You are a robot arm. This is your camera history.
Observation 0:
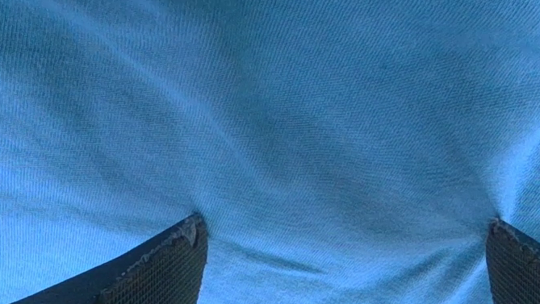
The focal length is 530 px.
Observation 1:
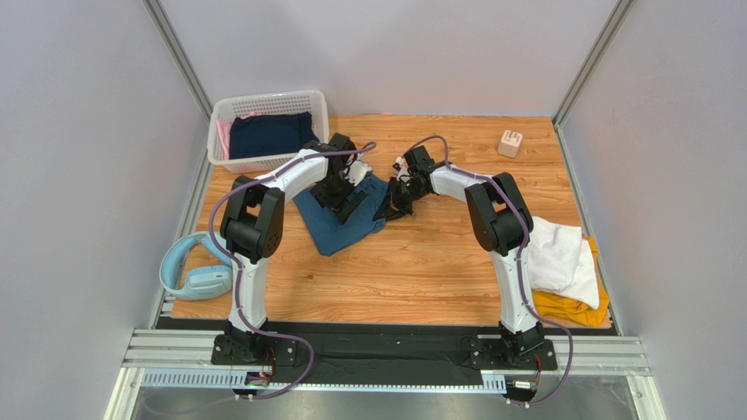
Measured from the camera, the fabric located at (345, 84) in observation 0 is thirteen centimetres away.
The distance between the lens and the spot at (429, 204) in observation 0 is fifteen centimetres.
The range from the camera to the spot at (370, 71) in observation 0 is thirteen centimetres.
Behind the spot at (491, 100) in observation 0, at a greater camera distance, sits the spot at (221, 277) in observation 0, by four centimetres.
